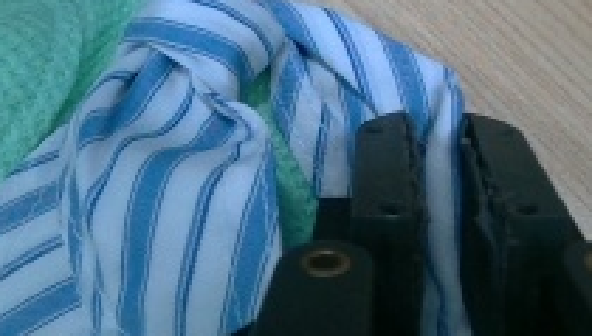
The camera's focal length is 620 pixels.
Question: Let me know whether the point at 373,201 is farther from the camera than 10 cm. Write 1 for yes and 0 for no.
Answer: 0

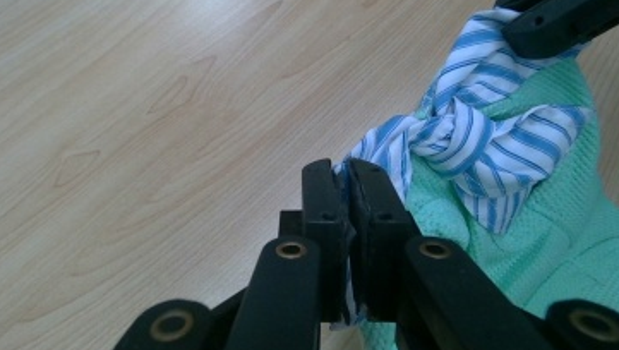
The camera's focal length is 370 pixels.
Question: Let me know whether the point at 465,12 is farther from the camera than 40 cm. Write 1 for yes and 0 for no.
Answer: 0

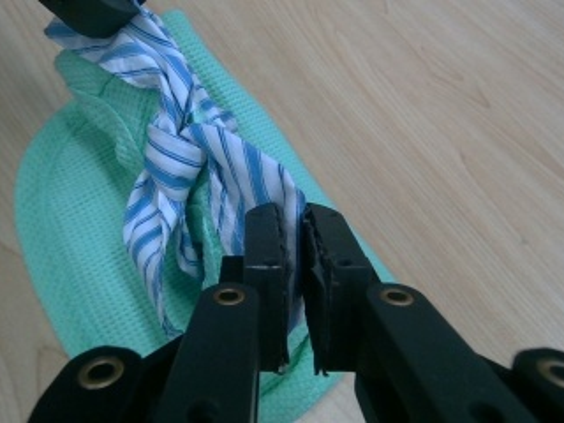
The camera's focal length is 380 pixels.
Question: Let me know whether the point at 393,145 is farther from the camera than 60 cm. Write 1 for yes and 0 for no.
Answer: 0

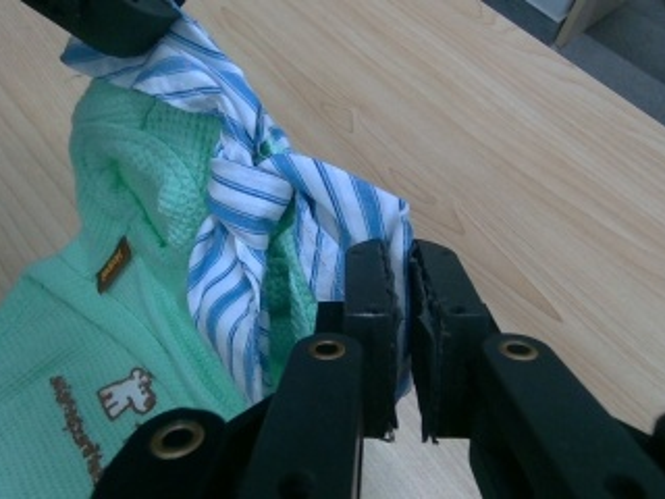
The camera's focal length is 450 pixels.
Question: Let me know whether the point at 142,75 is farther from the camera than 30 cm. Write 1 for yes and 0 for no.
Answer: 0

